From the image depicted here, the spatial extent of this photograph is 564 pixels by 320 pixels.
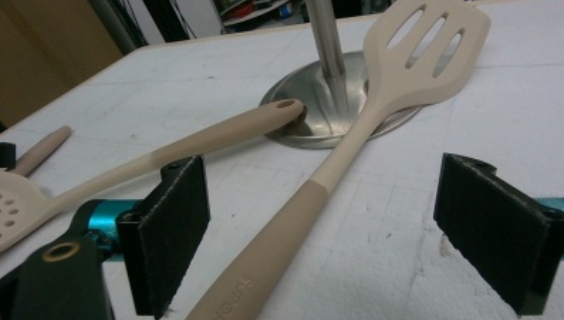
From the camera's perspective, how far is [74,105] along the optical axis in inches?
18.87

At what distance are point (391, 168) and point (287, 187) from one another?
65mm

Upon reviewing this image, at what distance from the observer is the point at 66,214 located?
0.255 meters

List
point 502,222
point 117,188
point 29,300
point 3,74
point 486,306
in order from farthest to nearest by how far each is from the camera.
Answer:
point 3,74, point 117,188, point 486,306, point 502,222, point 29,300

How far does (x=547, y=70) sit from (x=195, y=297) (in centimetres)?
26.6

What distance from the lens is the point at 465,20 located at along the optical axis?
22.5 centimetres

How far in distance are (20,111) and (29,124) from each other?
56.78 inches

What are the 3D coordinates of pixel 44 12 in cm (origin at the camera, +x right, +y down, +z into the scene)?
(-121.1, -75.5, 159.8)

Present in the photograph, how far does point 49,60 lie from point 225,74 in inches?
68.59

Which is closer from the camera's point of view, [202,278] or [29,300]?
[29,300]

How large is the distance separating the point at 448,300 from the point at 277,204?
102mm

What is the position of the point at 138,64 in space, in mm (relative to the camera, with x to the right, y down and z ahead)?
(-251, -167, 546)

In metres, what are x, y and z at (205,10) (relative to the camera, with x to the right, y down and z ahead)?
(-0.603, -1.175, 2.437)

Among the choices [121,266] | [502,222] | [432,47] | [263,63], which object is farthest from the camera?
[263,63]

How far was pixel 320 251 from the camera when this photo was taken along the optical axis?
0.514 ft

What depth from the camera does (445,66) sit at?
0.230m

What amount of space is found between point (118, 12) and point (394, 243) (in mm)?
1529

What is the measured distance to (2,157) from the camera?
12.00 inches

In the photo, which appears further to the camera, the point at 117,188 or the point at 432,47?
the point at 117,188

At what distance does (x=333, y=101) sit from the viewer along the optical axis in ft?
0.777

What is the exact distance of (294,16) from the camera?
103.93 inches

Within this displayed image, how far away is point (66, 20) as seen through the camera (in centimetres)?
166.9

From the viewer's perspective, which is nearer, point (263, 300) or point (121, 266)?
point (263, 300)
